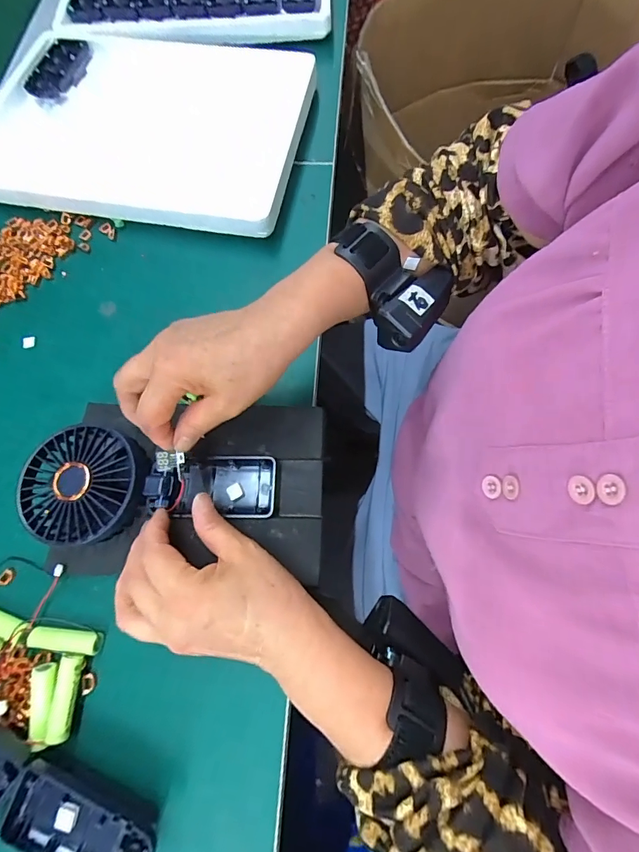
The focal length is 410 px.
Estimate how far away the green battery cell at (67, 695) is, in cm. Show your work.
Edges: (72, 655), (56, 745)
Physical span ≈ 6.4 cm
Span in pixels = √((72 − 56)² + (745 − 655)²) = 91 px
Depth = focal length × physical span ÷ span in pixels = 410 × 6.4 ÷ 91 = 28.8 cm
